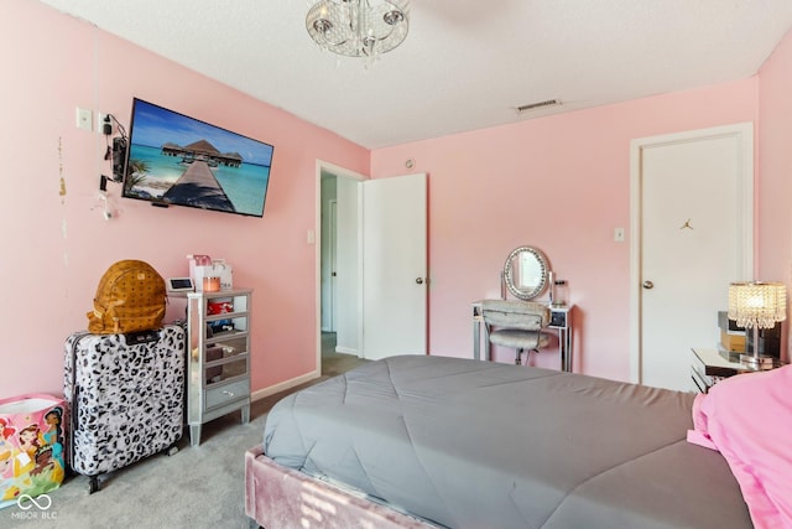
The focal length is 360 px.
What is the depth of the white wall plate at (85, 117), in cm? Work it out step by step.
Edge pixels: (84, 108), (84, 130)
Actual size ≈ 11.9 cm
Apparent size = 130 - 108 = 22 px
Distance = focal length * actual size / apparent size = 360 * 11.9 / 22 = 194.7 cm
